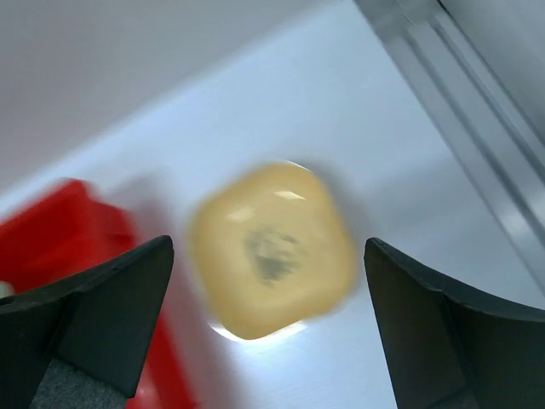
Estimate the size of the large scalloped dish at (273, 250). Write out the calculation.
True span ~ 14.1 cm
Opposite edges: (241, 178), (300, 320)
Span in pixels = sqrt((300 - 241)**2 + (320 - 178)**2) = 154 px
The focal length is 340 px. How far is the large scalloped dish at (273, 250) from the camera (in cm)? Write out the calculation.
Distance from the camera = focal length * true span / span in pixels = 340 * 14.1 / 154 = 31.1 cm
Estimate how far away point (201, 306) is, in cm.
33.1
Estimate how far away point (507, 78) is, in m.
0.32
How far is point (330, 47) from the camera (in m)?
0.35
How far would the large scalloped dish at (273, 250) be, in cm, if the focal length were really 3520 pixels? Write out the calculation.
Distance from the camera = focal length * true span / span in pixels = 3520 * 14.1 / 154 = 322.3 cm
